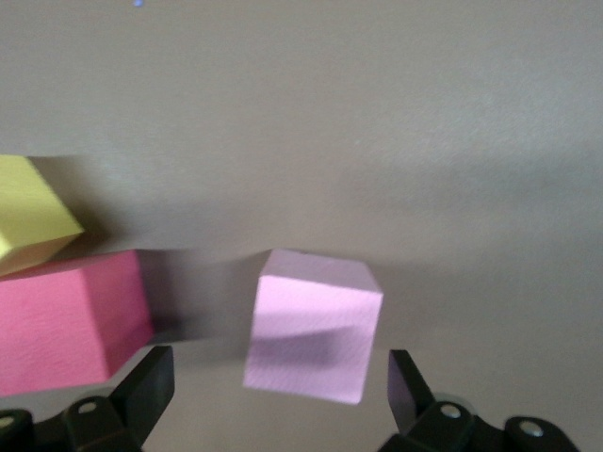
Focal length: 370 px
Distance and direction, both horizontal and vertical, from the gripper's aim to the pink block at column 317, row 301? Shift 16 mm to the right and 28 mm up.
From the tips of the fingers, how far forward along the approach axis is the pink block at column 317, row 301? 11 mm more.
